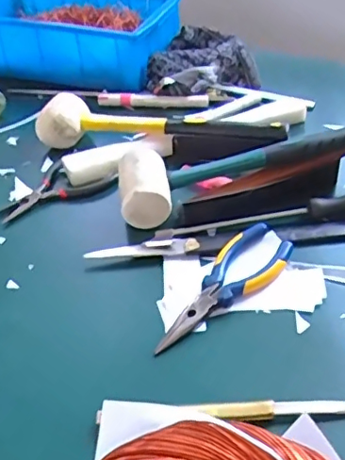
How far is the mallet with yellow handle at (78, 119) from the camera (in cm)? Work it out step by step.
Edge pixels: (35, 125), (284, 127)
Real size across the view ≈ 28.5 cm
Size in the image = √((284 - 35)² + (127 - 125)²) = 249 px
Focal length ≈ 550 px
Depth = focal length × real size / size in the image = 550 × 28.5 / 249 = 63.0 cm
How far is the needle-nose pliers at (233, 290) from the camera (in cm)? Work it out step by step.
Edge pixels: (272, 230), (157, 345)
Real size across the view ≈ 13.7 cm
Size in the image = √((272 - 157)² + (345 - 230)²) = 163 px
Depth = focal length × real size / size in the image = 550 × 13.7 / 163 = 46.2 cm
